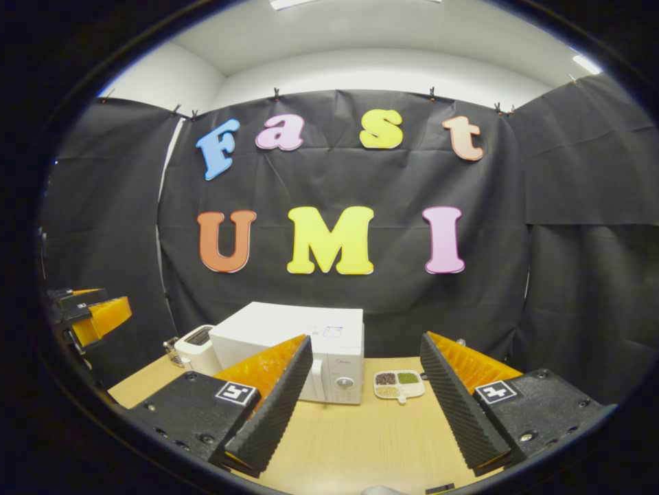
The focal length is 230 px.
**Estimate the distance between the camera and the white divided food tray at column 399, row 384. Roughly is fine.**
That's 55 centimetres.

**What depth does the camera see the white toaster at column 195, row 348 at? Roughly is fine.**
Approximately 45 centimetres.

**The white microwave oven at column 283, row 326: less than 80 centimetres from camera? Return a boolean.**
true

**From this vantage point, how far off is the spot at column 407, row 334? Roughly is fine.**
It's 84 centimetres away.

